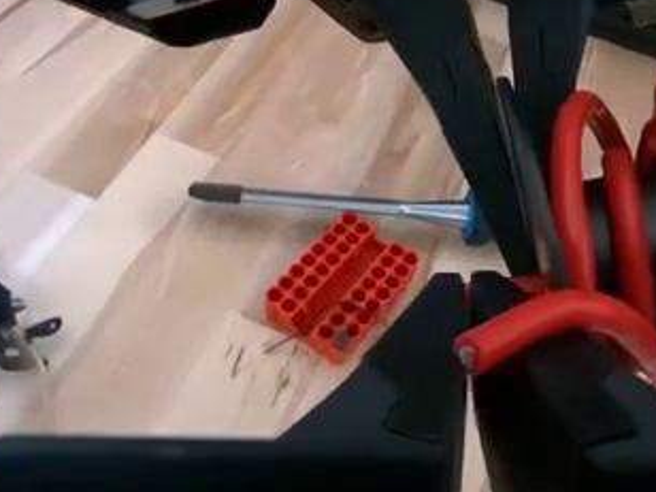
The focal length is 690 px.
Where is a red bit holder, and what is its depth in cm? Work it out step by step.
Position in the image: (337, 292)
Edge pixels: (303, 254), (378, 318)
Size in the image = sqrt((378 - 303)^2 + (318 - 254)^2) = 99 px
Physical size: about 4.7 cm
Distance = focal length * physical size / size in the image = 690 * 4.7 / 99 = 32.8 cm
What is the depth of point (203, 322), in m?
0.313
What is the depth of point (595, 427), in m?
0.060
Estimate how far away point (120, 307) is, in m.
0.311
